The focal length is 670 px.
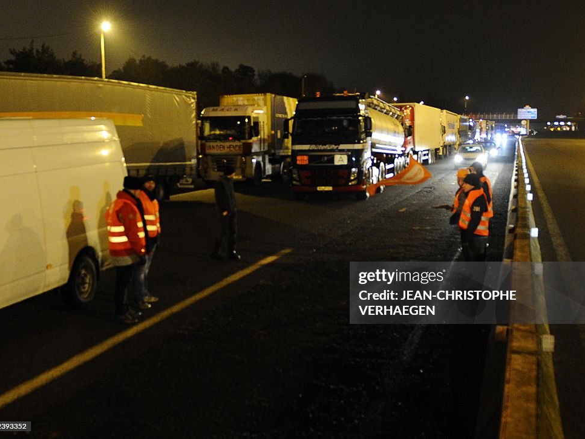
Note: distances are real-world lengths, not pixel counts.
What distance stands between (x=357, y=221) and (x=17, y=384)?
11.3 m

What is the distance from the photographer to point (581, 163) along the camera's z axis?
44.5 m

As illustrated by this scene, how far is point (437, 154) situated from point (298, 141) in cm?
3129

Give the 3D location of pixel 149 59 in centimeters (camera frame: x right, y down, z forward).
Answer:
(-1591, -1772, 7386)

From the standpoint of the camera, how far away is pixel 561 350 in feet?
21.1

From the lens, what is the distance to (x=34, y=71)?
166 ft

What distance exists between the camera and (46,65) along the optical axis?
173 feet

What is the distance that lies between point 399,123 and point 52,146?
25929 mm

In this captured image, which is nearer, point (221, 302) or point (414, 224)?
point (221, 302)

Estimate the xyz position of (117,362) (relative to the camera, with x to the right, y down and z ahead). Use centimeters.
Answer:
(-159, 130, 604)

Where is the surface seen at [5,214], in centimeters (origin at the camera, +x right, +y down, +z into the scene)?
(-284, -5, 658)

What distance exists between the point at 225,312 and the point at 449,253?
5173mm

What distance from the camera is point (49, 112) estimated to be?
16704 millimetres

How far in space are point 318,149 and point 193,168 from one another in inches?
187

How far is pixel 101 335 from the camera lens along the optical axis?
6920 millimetres

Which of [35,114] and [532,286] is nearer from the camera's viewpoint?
[532,286]

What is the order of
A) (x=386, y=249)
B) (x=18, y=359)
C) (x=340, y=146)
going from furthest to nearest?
(x=340, y=146) > (x=386, y=249) > (x=18, y=359)

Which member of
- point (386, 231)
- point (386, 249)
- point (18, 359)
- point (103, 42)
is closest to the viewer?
point (18, 359)

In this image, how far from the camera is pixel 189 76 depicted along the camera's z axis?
75.1 metres

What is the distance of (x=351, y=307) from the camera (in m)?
8.03

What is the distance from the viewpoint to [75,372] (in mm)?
5803

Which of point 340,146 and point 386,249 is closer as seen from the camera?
point 386,249

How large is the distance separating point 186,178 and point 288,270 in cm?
1339
